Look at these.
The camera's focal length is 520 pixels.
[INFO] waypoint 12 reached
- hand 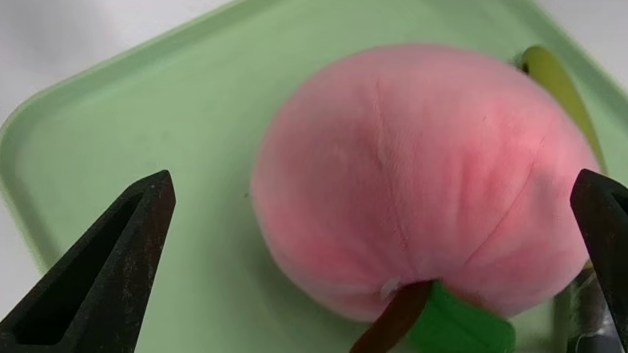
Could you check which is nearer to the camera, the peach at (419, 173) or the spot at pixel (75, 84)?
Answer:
the peach at (419, 173)
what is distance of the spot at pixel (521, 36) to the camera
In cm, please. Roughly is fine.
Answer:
28 cm
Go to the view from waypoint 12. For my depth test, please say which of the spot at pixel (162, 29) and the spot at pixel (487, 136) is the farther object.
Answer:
the spot at pixel (162, 29)
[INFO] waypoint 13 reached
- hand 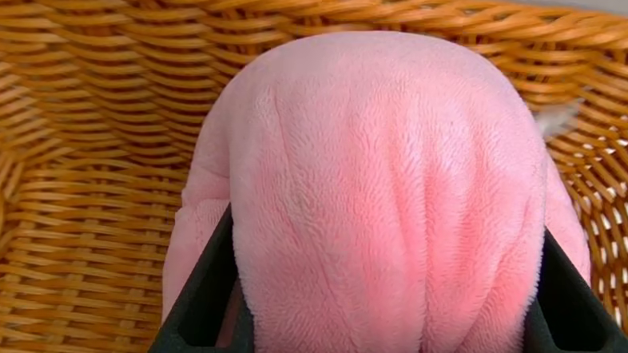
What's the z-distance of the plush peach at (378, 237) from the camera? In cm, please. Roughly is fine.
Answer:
8 cm
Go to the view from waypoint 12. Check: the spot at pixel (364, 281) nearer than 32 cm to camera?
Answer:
yes
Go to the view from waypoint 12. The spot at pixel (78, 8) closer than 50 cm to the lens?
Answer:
yes
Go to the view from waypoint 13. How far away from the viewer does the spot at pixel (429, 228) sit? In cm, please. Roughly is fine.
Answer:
9 cm
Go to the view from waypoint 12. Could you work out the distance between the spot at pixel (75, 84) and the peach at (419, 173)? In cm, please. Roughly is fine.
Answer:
18 cm
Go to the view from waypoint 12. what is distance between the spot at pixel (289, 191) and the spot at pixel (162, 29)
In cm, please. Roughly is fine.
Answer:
15 cm
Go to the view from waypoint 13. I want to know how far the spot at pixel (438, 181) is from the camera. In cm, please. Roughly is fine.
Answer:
9 cm
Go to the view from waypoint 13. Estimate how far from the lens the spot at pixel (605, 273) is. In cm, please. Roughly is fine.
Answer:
19 cm
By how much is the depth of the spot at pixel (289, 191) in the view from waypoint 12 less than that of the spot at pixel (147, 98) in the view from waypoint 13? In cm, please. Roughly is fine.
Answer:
3 cm
